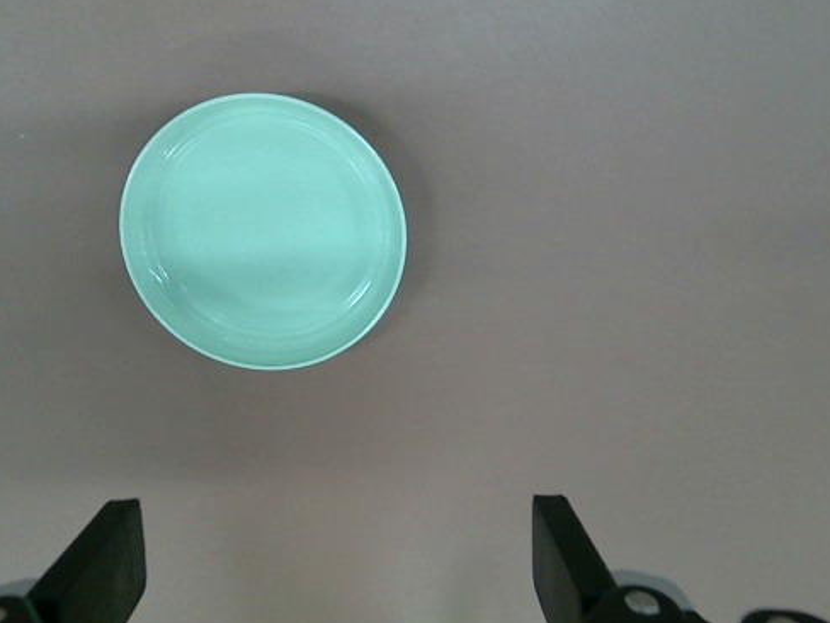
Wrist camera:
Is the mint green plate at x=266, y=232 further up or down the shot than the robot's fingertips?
up
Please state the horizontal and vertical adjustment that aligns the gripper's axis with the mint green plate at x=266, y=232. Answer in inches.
left 2.7 inches, up 1.9 inches
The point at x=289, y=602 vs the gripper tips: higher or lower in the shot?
lower
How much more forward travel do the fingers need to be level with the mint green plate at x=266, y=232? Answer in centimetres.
32.0 centimetres
